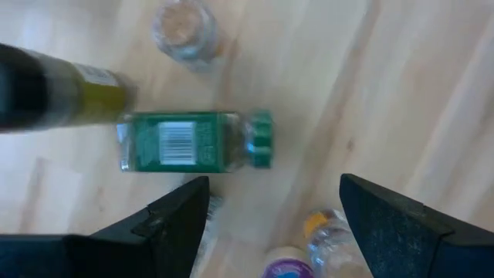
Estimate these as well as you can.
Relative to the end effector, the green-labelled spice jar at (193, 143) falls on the left.
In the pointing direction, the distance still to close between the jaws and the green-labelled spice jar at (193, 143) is 0.065 meters.
